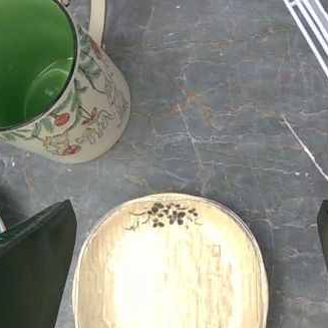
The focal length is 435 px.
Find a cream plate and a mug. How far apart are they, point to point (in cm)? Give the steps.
Cream plate: at (170, 290), depth: about 33.9 cm
Mug: at (28, 69), depth: about 36.1 cm
Difference in the image plane: about 21.5 cm
Depth difference = 36.1 - 33.9 = 2.2 cm
Straight-line distance = sqrt(difference in the image plane^2 + depth difference^2) = sqrt(21.5^2 + 2.2^2) = 21.6 cm
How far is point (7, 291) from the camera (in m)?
0.097
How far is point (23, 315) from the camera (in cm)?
10.6
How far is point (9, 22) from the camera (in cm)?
31.2
